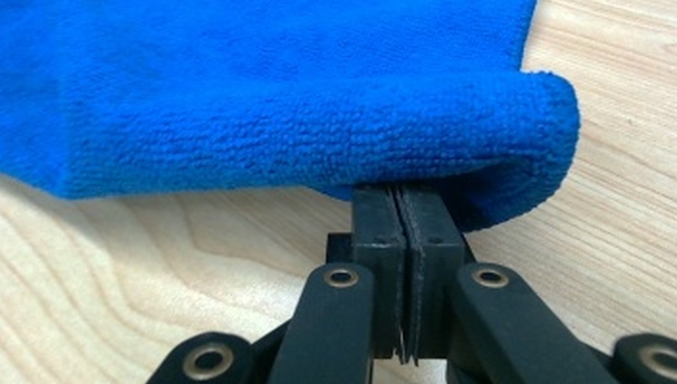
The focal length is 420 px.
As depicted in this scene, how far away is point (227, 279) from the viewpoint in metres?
0.127

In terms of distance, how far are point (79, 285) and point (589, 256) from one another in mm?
154

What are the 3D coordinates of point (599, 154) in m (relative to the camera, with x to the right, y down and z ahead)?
(0.088, -0.013, 0.136)

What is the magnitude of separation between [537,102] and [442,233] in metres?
0.032

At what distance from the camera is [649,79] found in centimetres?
15.0

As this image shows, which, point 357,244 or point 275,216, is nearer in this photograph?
point 357,244

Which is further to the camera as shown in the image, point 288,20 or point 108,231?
point 288,20

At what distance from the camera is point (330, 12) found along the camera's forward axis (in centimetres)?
18.0

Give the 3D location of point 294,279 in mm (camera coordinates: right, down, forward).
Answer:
(-13, 26, 125)

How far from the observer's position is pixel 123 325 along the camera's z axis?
12.3 cm

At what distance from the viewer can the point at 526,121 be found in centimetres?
7.8

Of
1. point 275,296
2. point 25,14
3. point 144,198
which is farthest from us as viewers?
point 25,14

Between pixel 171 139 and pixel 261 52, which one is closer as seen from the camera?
pixel 171 139

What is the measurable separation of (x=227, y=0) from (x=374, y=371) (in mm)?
169

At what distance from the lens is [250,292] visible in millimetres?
124

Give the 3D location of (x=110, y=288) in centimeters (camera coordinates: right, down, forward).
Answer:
(-6.9, 2.9, 12.9)

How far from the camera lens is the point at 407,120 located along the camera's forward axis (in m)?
0.084

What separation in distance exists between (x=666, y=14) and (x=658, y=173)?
84 millimetres

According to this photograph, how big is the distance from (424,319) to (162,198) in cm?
10.5

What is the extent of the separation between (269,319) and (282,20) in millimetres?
127

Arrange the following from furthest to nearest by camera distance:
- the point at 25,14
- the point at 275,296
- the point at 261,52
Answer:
the point at 25,14 → the point at 261,52 → the point at 275,296

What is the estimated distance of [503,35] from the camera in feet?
0.531

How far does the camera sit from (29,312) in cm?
12.8
